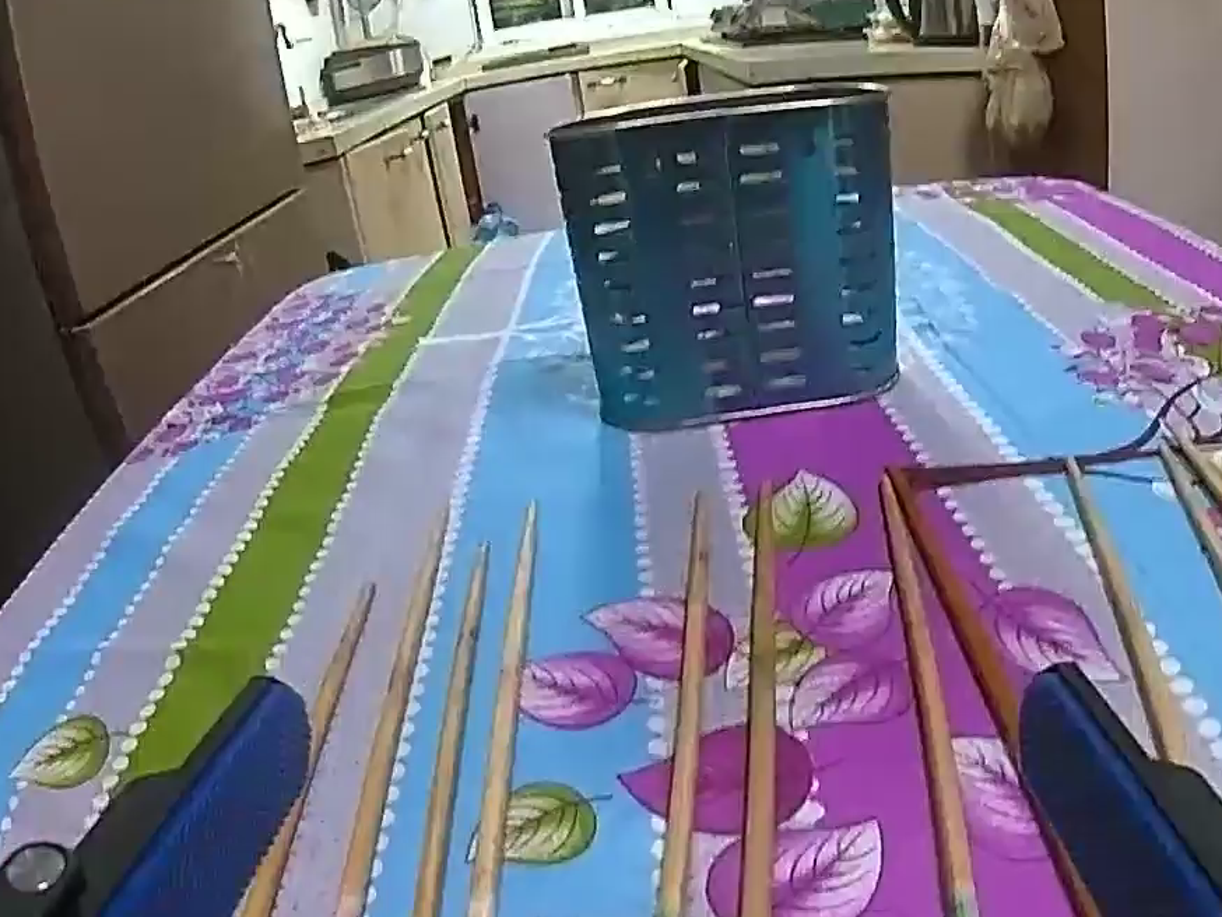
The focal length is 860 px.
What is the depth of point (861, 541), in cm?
29.9
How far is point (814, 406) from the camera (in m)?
0.392
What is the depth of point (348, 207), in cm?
155.3
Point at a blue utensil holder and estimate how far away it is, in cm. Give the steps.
Position in the image: (726, 227)
Endpoints: (576, 278), (891, 230)
Size in pixels = √((891 - 576)² + (278 - 230)²) = 319 px
Actual size ≈ 14.2 cm
Depth = focal length × actual size / size in pixels = 860 × 14.2 / 319 = 38.3 cm
